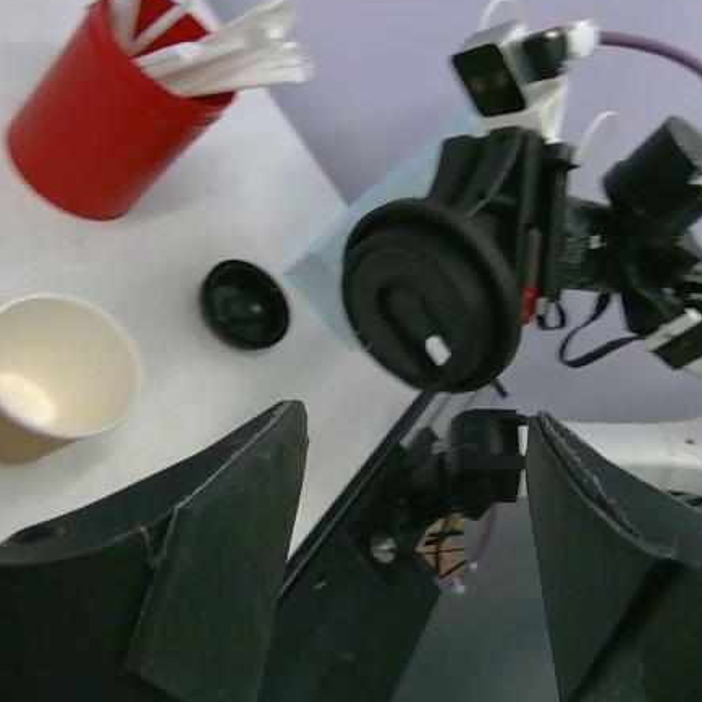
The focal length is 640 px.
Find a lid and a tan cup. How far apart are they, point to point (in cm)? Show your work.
Lid: at (246, 311), depth ≈ 59.2 cm
Tan cup: at (52, 379), depth ≈ 41.4 cm
Gap across the image ≈ 9.3 cm
Depth gap = 59.2 − 41.4 = 17.8 cm
Total distance = √(gap across the image² + depth gap²) = √(9.3² + 17.8²) = 20.1 cm
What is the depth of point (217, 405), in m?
0.536
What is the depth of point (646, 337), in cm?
42.6
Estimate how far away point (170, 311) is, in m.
0.539
